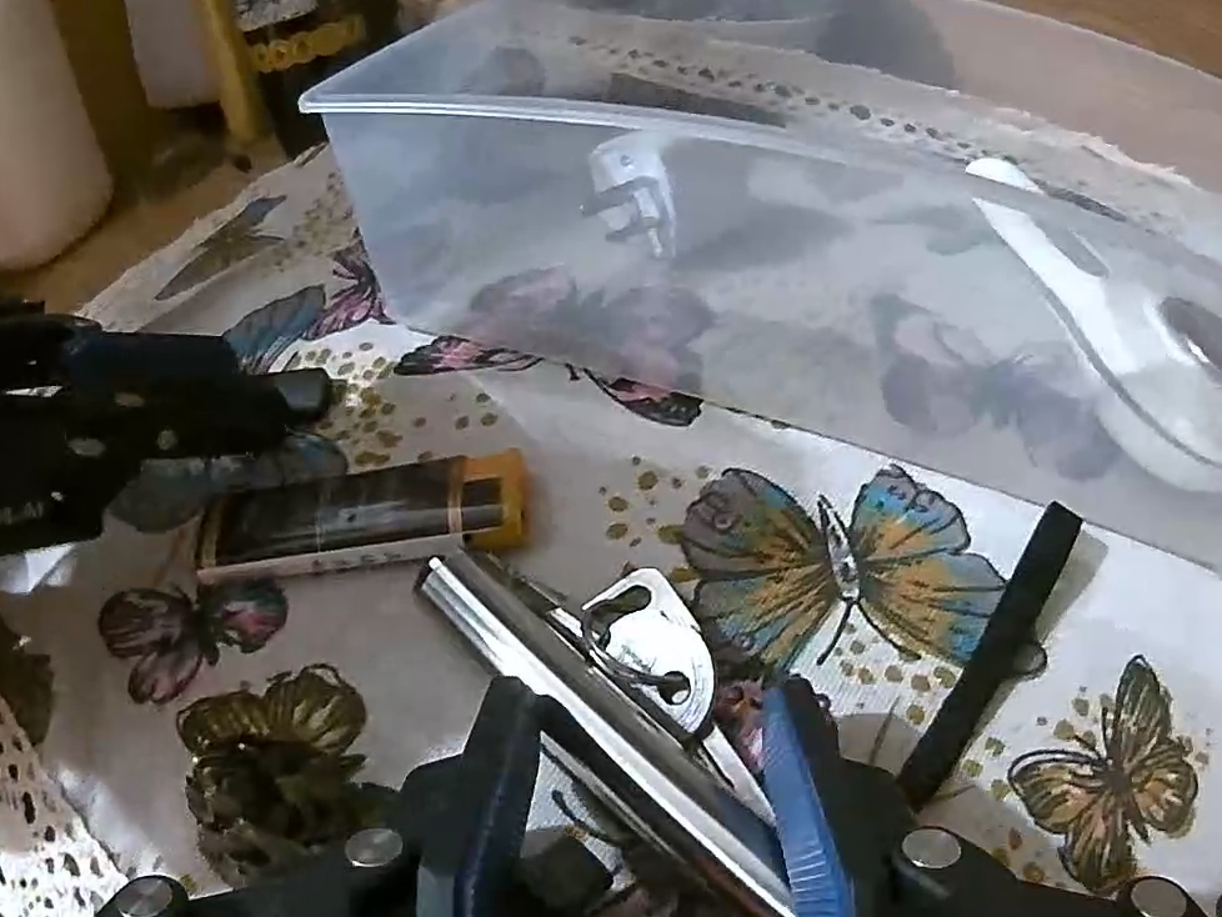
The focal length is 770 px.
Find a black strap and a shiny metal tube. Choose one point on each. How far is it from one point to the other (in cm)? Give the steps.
Black strap: pixel (992, 651), depth ≈ 13.7 cm
Shiny metal tube: pixel (592, 726), depth ≈ 12.7 cm
Difference in the image plane ≈ 7.6 cm
Depth difference = 13.7 − 12.7 = 1.0 cm
Total distance = √(difference in the image plane² + depth difference²) = √(7.6² + 1.0²) = 7.7 cm
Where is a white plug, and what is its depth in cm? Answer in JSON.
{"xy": [630, 189], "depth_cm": 14.3}
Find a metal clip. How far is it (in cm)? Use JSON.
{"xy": [655, 639], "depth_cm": 14.4}
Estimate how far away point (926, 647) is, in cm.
14.1
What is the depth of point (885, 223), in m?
0.125
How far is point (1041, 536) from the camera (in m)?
0.149
